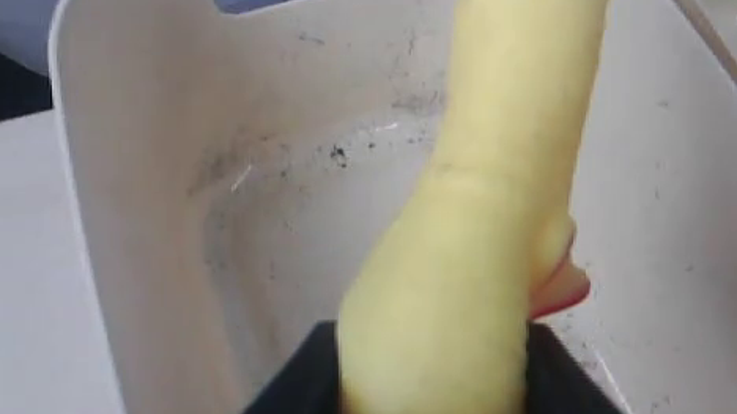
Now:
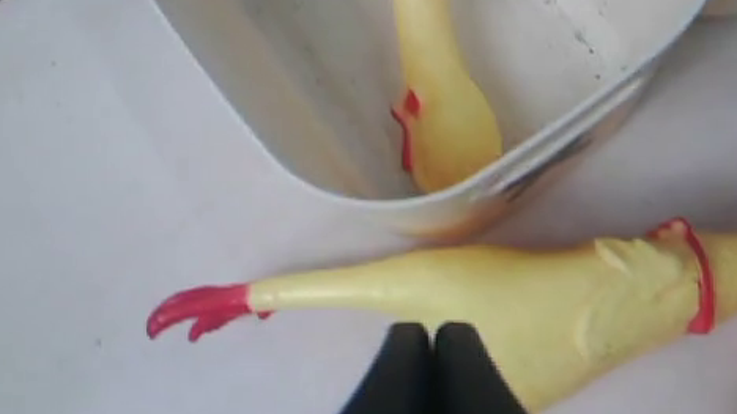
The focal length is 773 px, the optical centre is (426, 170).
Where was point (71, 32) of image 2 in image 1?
out of view
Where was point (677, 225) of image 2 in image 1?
out of view
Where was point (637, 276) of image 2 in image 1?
out of view
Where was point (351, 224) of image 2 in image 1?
out of view
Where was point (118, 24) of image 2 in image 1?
[33, 228]
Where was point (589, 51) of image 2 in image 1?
out of view
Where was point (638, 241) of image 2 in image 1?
out of view
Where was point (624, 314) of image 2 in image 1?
out of view
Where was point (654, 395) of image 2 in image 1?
out of view
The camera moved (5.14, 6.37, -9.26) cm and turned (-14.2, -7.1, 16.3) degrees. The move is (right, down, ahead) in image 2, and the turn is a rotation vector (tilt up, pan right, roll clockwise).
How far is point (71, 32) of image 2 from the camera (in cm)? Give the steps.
Match in image 1: out of view, so can't triangulate
Estimated depth ≈ 44.5 cm
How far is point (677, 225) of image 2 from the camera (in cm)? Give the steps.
Match in image 1: out of view, so can't triangulate
Estimated depth ≈ 32.0 cm
